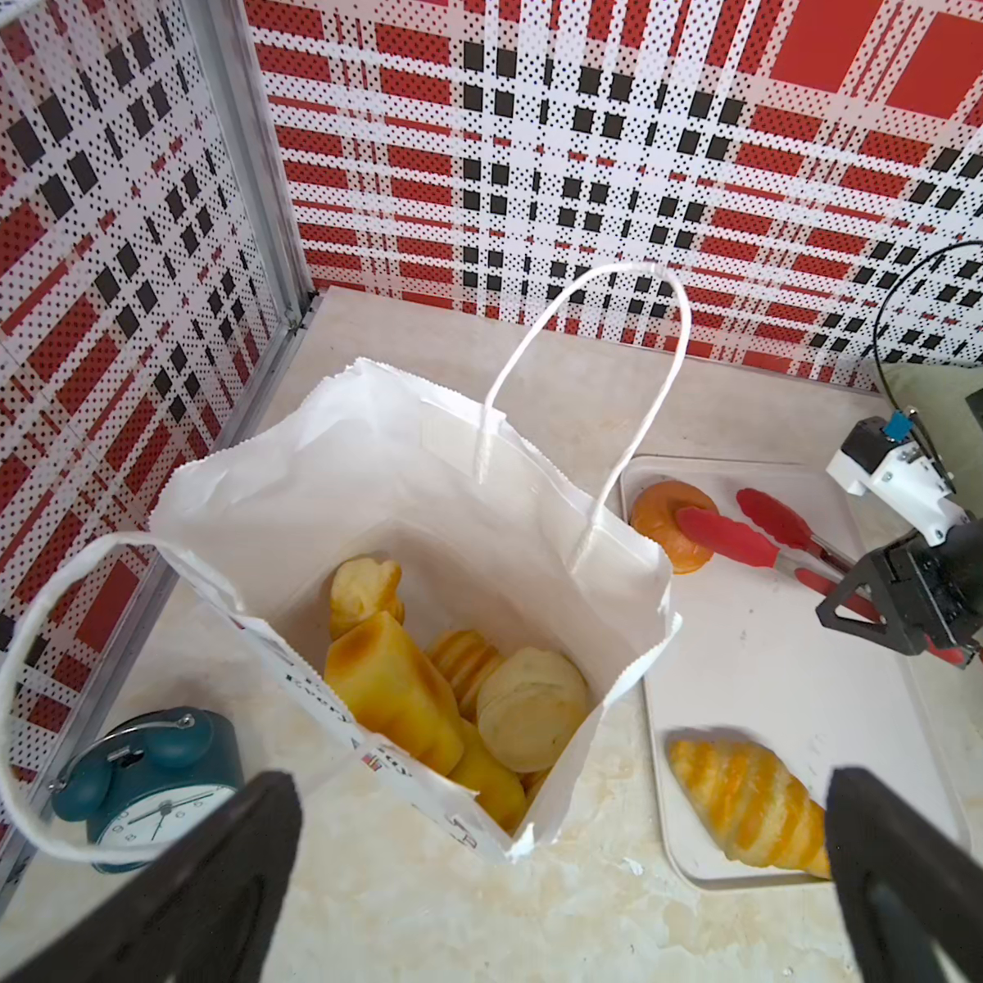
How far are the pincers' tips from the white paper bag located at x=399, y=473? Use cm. I'd put it at 28.2 cm.
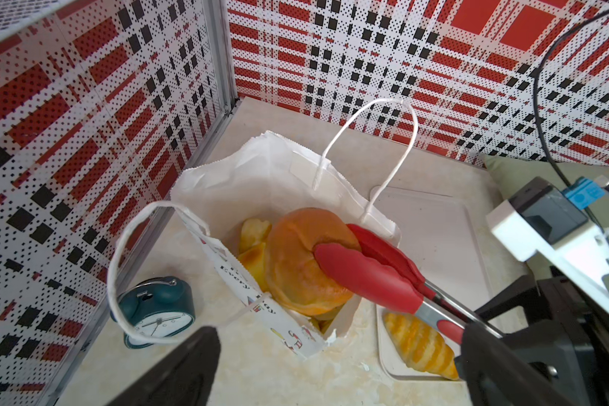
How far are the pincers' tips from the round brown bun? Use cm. I'd put it at 11.9 cm.
